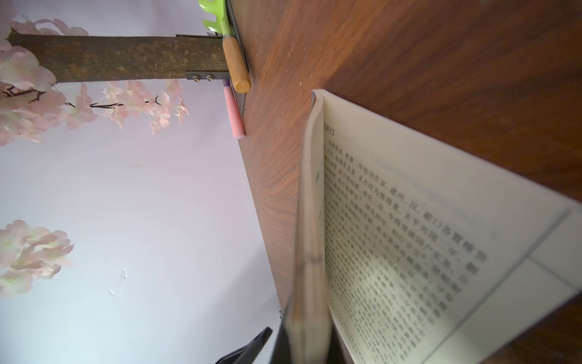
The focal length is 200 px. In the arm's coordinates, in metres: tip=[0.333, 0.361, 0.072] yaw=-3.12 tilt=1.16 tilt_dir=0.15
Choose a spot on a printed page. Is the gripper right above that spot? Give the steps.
Printed page: pixel (409, 220)
Going straight down, the gripper lands at: (387, 258)
Offset right in the image ≈ 0.005 m
Offset up in the image ≈ 0.029 m
Image right, in the arm's axes = (cos(yaw), sin(yaw)) = (cos(-3.12), sin(-3.12)) = (-1.000, -0.022)
Image up, in the arm's axes = (-sin(yaw), cos(yaw)) = (0.022, -1.000)
Move = offset right · image right + offset up · image up = 0.005 · (-1.000, -0.022) + 0.029 · (0.022, -1.000) = (-0.004, -0.029) m
New position = tip + move = (0.333, 0.361) + (-0.004, -0.029) = (0.329, 0.332) m
Distance to move = √((-0.004)² + (-0.029)²) = 0.029 m
Lined up (within 0.02 m)? 0.029 ≥ 0.02, so no
